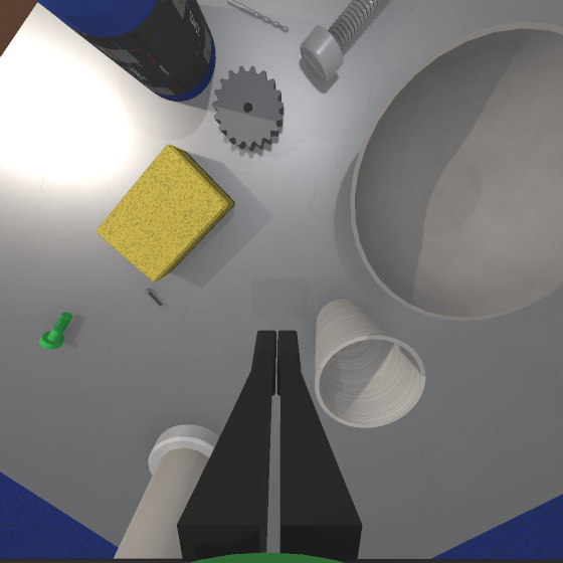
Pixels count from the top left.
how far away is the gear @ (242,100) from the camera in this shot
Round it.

0.21 m

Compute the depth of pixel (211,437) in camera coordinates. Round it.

0.32 m

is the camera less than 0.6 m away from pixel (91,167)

yep

